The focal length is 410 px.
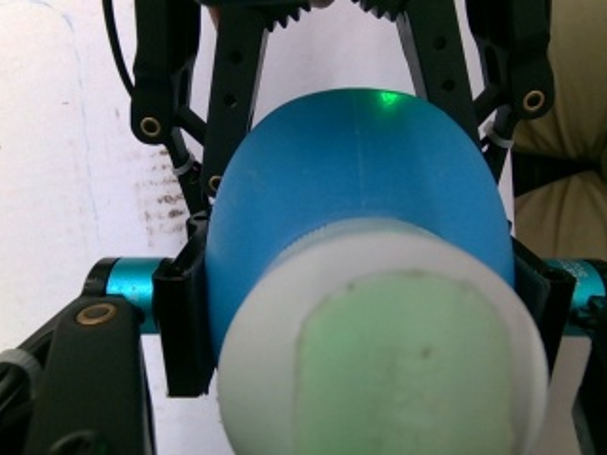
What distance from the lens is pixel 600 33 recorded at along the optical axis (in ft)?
1.260

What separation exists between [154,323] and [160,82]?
2.67 inches

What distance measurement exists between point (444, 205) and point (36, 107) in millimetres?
325

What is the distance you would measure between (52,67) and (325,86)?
0.651 ft

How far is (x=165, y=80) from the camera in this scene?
115mm

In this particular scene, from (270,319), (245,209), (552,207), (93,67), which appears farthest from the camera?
(552,207)

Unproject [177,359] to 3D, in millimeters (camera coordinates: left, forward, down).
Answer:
(26, 85, 27)

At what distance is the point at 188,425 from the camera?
0.307 m

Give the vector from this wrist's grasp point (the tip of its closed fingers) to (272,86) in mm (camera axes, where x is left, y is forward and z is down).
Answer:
(33, 176, -107)

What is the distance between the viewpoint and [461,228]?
7.7 centimetres

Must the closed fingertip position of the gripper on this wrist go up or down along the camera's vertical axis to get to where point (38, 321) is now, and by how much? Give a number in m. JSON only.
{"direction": "down", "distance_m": 0.063}

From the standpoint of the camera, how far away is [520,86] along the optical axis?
0.349ft

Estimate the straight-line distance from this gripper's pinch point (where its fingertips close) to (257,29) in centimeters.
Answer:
6.7

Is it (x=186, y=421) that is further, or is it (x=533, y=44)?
(x=186, y=421)

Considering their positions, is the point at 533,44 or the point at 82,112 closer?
the point at 533,44

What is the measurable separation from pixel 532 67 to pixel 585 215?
38.1 centimetres

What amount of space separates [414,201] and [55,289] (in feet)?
1.030

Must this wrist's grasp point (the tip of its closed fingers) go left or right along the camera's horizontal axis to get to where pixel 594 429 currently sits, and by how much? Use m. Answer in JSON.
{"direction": "right", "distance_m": 0.040}

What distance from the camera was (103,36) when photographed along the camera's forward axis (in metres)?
0.295

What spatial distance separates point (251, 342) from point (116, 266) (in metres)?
0.044

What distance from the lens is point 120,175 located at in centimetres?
29.9

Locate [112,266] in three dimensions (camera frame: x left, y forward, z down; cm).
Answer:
(4.1, 8.9, 0.8)

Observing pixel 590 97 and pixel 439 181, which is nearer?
pixel 439 181

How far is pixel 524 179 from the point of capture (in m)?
0.489

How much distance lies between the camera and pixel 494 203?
8.2 centimetres

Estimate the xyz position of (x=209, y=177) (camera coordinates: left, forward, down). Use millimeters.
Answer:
(28, 124, -15)

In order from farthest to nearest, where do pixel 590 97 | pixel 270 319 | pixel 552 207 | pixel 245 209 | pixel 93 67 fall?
1. pixel 552 207
2. pixel 590 97
3. pixel 93 67
4. pixel 245 209
5. pixel 270 319
